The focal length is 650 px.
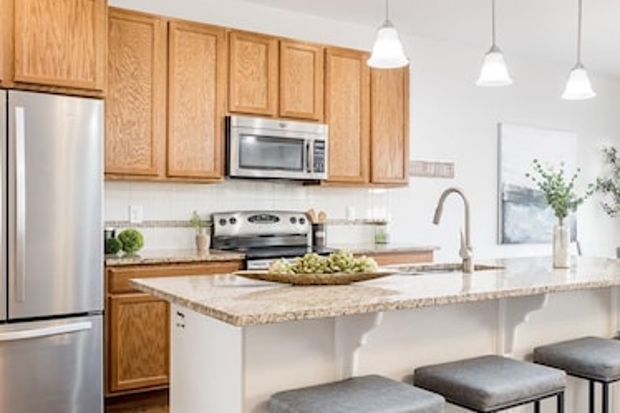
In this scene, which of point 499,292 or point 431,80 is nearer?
point 499,292

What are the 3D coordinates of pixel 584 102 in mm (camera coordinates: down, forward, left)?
(-1124, 6763, -2945)

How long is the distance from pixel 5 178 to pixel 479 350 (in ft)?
7.82

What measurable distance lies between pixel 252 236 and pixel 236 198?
310 mm

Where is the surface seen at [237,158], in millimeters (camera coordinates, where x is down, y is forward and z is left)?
(-319, 4459, 471)

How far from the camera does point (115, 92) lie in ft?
13.5

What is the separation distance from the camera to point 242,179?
477 centimetres

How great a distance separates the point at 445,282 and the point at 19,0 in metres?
2.61

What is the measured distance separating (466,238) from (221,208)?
217cm

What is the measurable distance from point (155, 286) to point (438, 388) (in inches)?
44.1

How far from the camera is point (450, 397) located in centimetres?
228

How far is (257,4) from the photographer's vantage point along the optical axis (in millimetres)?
4846

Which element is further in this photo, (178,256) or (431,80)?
(431,80)

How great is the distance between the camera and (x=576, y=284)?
2497 mm

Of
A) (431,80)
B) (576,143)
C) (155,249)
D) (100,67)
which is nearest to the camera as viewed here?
(100,67)

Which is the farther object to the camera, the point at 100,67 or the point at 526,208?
the point at 526,208

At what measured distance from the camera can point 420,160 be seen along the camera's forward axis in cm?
563

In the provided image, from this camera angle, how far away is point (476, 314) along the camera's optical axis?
8.84ft

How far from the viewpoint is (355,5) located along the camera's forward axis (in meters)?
4.79

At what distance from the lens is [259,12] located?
4.88 m

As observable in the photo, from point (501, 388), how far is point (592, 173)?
5.40 meters

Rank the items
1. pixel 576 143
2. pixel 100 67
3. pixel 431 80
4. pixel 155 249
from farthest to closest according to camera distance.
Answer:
pixel 576 143, pixel 431 80, pixel 155 249, pixel 100 67

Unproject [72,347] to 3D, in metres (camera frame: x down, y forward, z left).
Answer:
(0.72, 3.51, 1.21)
